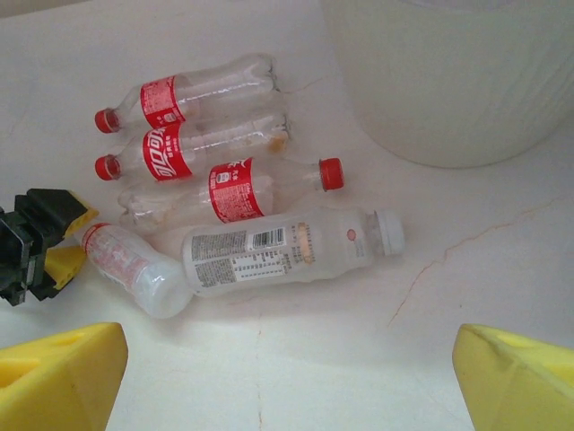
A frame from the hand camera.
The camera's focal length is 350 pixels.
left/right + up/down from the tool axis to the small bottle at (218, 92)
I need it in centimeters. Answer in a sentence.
You point straight at the small bottle at (218, 92) after moving 8.1 cm to the left and 1.8 cm up.
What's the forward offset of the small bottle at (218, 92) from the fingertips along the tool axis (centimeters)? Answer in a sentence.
Depth-wise, along the approach, the small bottle at (218, 92) lies in front of the fingers by 35.3 cm.
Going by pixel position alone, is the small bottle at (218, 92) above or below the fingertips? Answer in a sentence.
In the camera image, the small bottle at (218, 92) is above the fingertips.
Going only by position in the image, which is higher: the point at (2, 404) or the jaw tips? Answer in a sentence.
In the image, the jaw tips appear higher than the point at (2, 404).
